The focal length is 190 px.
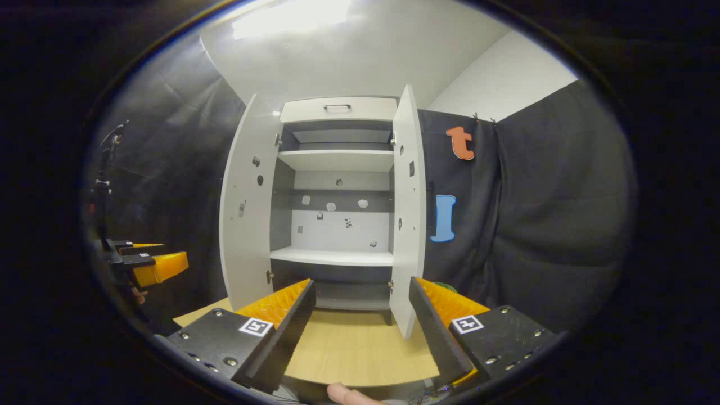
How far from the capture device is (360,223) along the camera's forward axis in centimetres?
90.8

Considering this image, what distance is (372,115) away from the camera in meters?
0.646

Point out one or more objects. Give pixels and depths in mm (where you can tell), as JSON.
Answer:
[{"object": "wooden tabletop", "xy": [360, 348]}, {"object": "lone cabinet", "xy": [337, 185], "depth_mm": 918}]

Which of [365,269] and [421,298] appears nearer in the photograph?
[421,298]

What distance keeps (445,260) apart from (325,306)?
74.7cm

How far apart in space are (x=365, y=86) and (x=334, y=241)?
2.051 m

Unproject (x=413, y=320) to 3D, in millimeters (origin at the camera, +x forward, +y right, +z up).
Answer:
(359, 134, -328)

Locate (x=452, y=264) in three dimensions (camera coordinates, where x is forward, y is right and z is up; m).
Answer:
(0.947, 0.558, -0.401)

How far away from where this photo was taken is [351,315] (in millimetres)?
677

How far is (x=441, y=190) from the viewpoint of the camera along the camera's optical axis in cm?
96.6

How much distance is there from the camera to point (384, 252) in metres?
0.893

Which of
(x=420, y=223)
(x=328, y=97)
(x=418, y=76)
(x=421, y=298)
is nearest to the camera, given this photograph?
(x=421, y=298)

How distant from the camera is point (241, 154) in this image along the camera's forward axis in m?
0.397

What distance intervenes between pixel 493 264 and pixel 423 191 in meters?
0.993

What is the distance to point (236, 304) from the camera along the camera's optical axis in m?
0.333

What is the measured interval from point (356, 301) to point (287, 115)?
911mm

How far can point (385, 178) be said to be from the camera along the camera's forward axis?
0.919 meters

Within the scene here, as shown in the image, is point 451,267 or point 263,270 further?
point 451,267
